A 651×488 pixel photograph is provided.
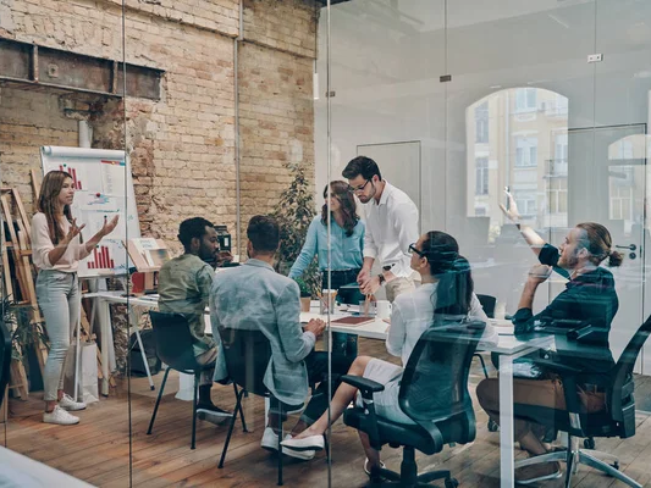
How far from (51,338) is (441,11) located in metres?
3.17

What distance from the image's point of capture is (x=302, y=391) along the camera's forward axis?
315cm

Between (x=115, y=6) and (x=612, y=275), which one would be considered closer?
(x=612, y=275)

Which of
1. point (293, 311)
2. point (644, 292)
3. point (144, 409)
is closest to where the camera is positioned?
point (644, 292)

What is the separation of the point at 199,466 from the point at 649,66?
2.82 m

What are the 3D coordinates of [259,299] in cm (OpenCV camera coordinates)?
(-32, 27, 325)

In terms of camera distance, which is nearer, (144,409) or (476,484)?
(476,484)

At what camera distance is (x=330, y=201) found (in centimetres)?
298

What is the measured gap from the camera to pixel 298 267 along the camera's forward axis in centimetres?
313

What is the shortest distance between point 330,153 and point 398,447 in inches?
51.6

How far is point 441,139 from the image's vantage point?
2.59 meters

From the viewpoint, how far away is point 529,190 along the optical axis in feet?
7.87

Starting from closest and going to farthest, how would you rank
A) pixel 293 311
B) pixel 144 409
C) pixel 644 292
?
pixel 644 292, pixel 293 311, pixel 144 409

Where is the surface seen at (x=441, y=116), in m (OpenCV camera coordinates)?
(0.46, -0.50, 2.60)

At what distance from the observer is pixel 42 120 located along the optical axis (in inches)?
165

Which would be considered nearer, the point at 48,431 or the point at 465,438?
the point at 465,438

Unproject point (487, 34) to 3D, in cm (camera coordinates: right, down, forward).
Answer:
(62, -80, 252)

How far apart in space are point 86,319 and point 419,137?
2.54m

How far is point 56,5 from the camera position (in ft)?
13.6

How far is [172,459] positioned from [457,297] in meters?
1.97

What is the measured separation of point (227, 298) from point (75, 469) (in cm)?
157

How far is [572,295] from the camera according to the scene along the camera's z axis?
2378 millimetres

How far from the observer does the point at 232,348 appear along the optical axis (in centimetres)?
337
